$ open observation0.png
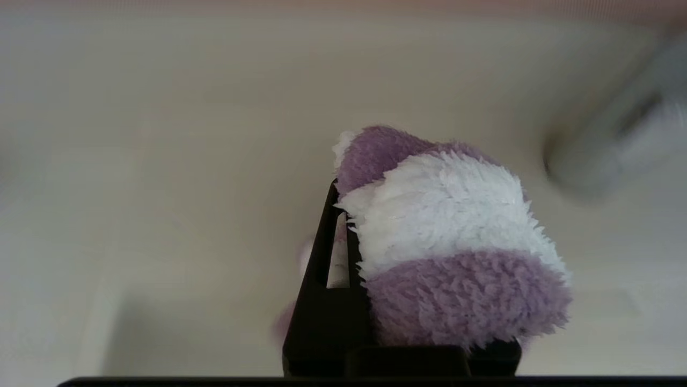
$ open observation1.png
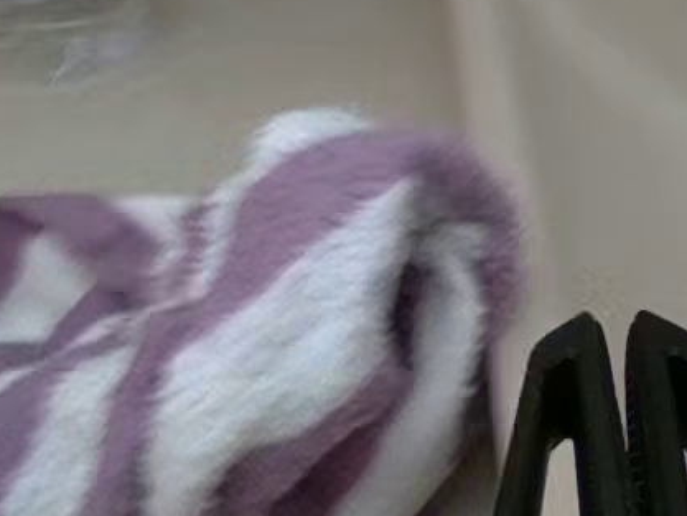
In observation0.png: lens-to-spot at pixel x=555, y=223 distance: 0.274 m
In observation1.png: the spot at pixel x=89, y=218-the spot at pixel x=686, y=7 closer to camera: the spot at pixel x=89, y=218
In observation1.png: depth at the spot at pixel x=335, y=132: 0.208 m
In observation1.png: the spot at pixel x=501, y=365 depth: 0.209 m
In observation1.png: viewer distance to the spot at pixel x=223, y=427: 0.180 m
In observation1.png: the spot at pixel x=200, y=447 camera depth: 0.181 m
